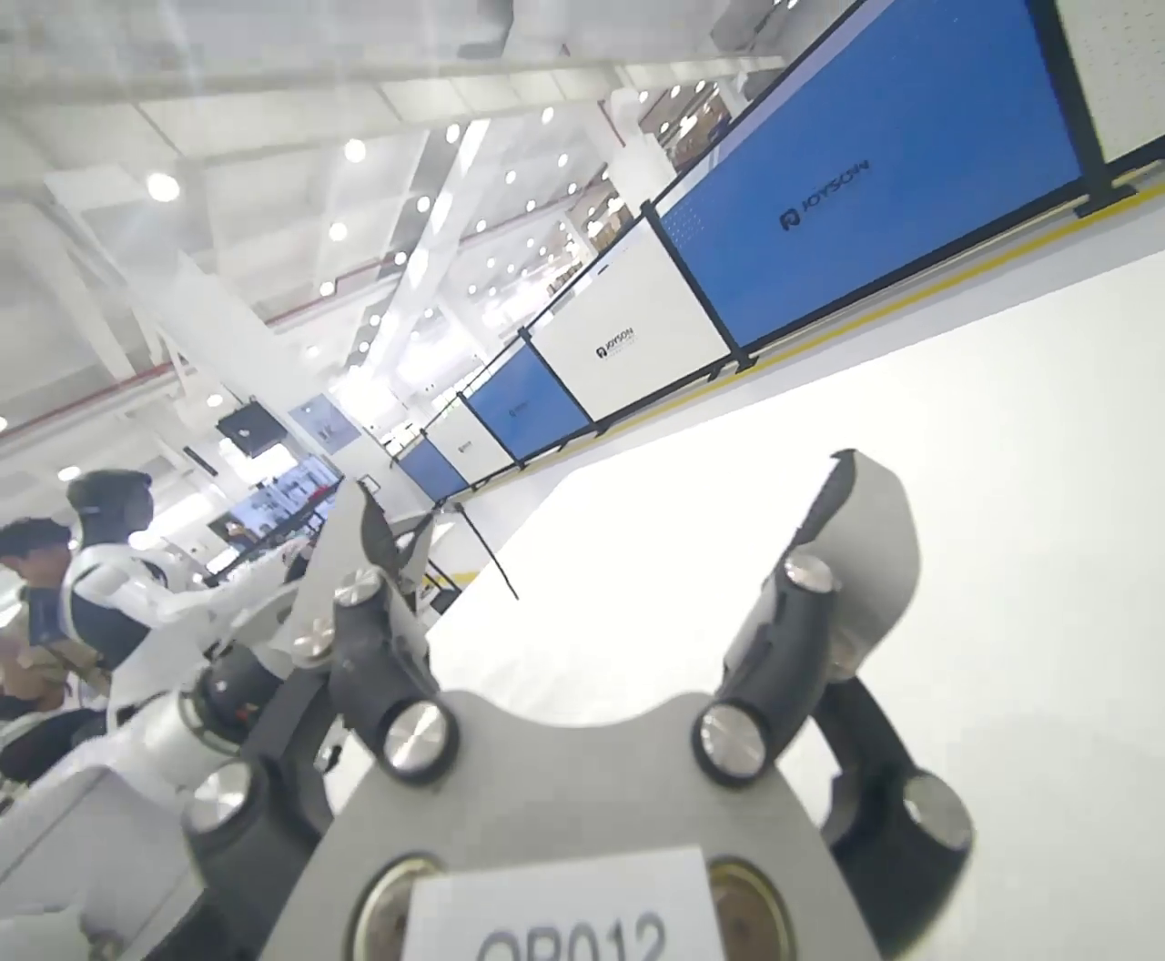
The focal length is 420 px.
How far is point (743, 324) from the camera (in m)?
2.345
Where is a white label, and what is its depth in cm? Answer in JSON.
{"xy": [629, 905], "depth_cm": 4.2}
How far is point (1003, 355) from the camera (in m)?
0.308
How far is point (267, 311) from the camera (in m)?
5.265
